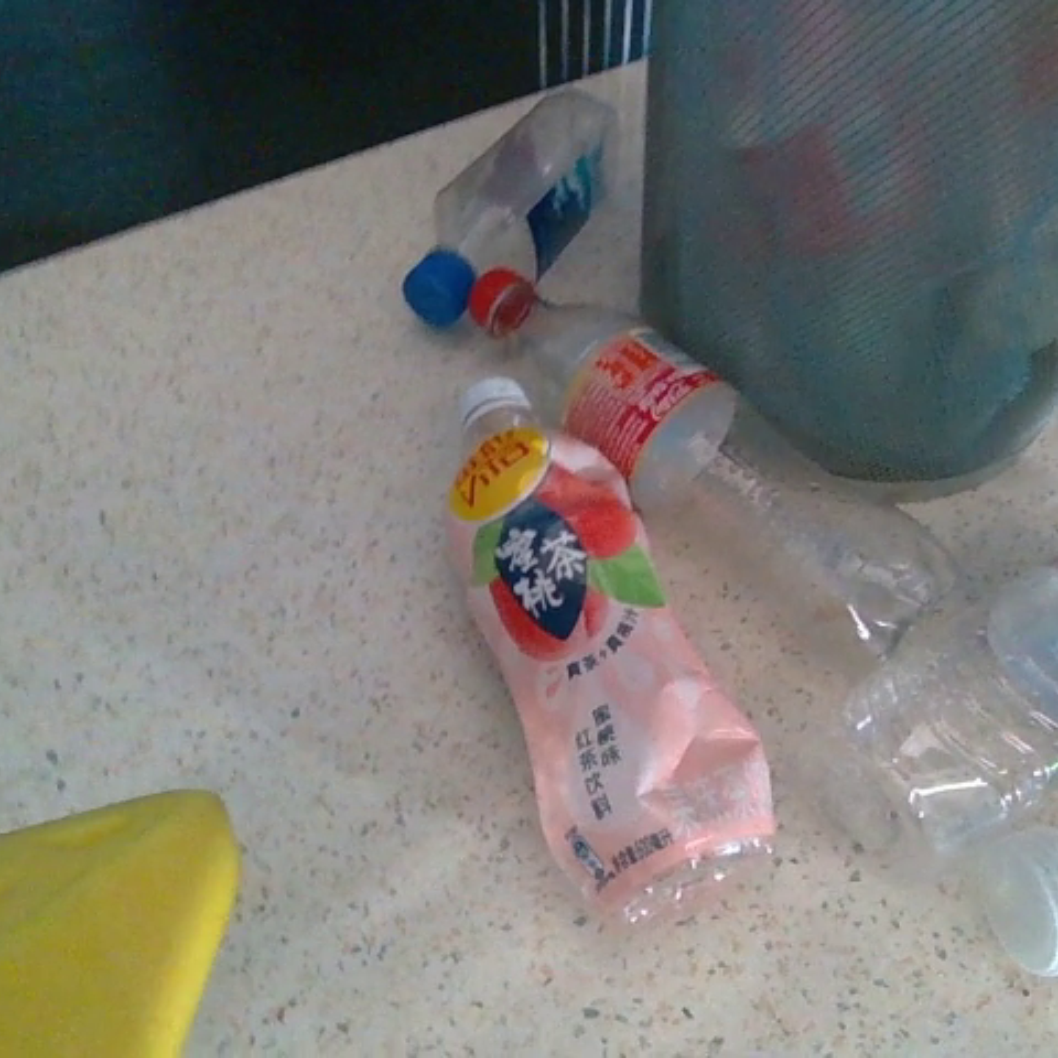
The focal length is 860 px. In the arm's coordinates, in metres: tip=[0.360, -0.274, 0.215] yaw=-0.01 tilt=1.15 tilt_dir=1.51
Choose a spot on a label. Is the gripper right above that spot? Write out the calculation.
Label: pixel (631, 384)
Going straight down, the gripper lands: below the picture
Offset right in the picture ~ 0.008 m
Offset up in the picture ~ 0.222 m
Picture right, in the arm's axes = (cos(yaw), sin(yaw)) = (cos(-0.01), sin(-0.01)) = (1.000, -0.010)
Picture up, in the arm's axes = (-sin(yaw), cos(yaw)) = (0.010, 1.000)
Move = offset right * picture right + offset up * picture up = 0.008 * (1.000, -0.010) + 0.222 * (0.010, 1.000) = (0.010, 0.222) m
Goal = tip + move = (0.360, -0.274) + (0.010, 0.222) = (0.370, -0.052) m
Distance to move = sqrt(0.010**2 + 0.222**2) = 0.222 m
Lined up (within 0.02 m)? 0.222 >= 0.02, so no
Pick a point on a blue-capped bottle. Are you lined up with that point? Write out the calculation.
Blue-capped bottle: pixel (519, 203)
Going straight down, the gripper lands: below the picture
Offset right in the picture ~ -0.049 m
Offset up in the picture ~ 0.352 m
Picture right, in the arm's axes = (cos(yaw), sin(yaw)) = (cos(-0.01), sin(-0.01)) = (1.000, -0.010)
Picture up, in the arm's axes = (-sin(yaw), cos(yaw)) = (0.010, 1.000)
Move = offset right * picture right + offset up * picture up = -0.049 * (1.000, -0.010) + 0.352 * (0.010, 1.000) = (-0.045, 0.352) m
Goal = tip + move = (0.360, -0.274) + (-0.045, 0.352) = (0.315, 0.078) m
Distance to move = sqrt((-0.045)**2 + 0.352**2) = 0.355 m
Lined up (within 0.02 m)? 0.355 >= 0.02, so no
